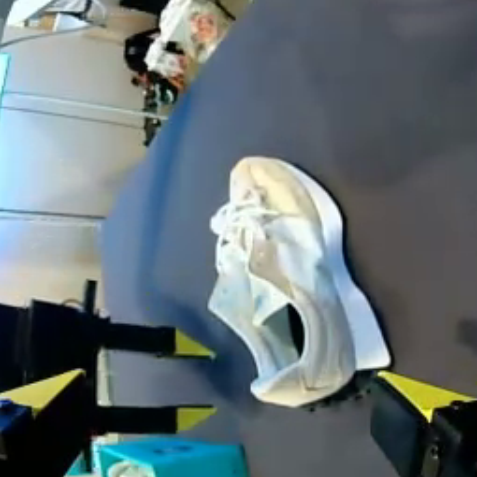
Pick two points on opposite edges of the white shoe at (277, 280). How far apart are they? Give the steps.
Actual span ≈ 13.7 cm
Endpoints: (208, 305), (342, 258)
Span in pixels = sqrt((342 - 208)^2 + (305 - 258)^2) = 142 px
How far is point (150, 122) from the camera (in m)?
2.849
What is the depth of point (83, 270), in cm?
231.9
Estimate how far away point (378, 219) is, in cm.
35.7
